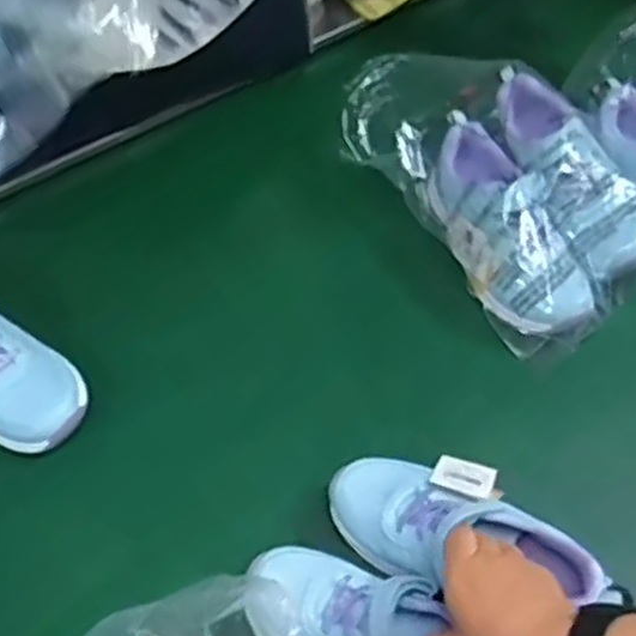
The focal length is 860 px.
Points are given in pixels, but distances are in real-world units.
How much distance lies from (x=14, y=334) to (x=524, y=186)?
0.493m

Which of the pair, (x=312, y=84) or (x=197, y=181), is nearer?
(x=197, y=181)

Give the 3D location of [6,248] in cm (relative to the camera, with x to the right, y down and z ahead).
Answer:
(-31.7, -7.0, 89.6)

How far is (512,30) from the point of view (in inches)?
41.18

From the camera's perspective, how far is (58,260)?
894 mm

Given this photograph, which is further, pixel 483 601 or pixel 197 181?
pixel 197 181

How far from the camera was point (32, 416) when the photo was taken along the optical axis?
752mm

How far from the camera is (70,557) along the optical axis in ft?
2.643

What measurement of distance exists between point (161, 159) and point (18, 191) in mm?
162

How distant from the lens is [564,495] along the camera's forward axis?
742mm

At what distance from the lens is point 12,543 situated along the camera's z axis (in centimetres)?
79.7

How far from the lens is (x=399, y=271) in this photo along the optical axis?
83.5cm

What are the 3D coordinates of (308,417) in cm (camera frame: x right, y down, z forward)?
(-0.8, 9.8, 84.2)

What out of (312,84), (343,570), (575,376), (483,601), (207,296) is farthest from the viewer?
(312,84)

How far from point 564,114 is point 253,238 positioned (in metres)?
0.335

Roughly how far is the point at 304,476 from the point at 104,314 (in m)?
0.256

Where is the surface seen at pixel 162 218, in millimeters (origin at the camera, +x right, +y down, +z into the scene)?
(-163, -104, 916)

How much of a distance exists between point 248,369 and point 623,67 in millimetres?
485

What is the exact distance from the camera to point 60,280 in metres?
0.880

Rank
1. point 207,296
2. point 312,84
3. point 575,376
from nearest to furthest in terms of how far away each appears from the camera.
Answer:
point 575,376, point 207,296, point 312,84

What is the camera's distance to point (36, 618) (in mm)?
777

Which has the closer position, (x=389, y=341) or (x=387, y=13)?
(x=389, y=341)

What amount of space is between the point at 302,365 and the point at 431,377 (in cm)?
13.3
